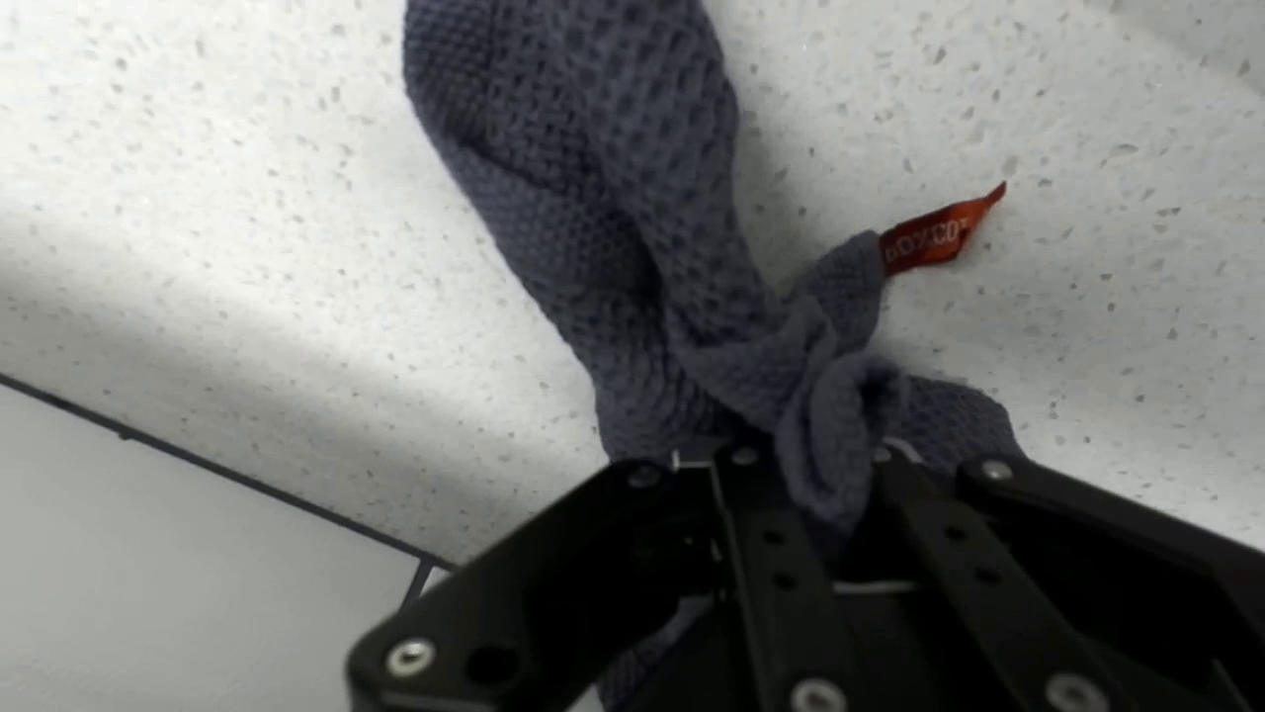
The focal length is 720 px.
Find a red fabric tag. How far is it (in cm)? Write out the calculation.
Pixel: (929, 235)
Endpoints: (938, 210), (956, 255)
Size in the image = √((956 - 938)² + (255 - 210)²) = 48 px
Real size ≈ 1.2 cm
Depth = focal length · real size / size in the image = 720 · 1.2 / 48 = 18.0 cm
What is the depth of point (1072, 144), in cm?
15.9
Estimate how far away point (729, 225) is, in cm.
14.3
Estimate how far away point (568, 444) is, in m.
0.239
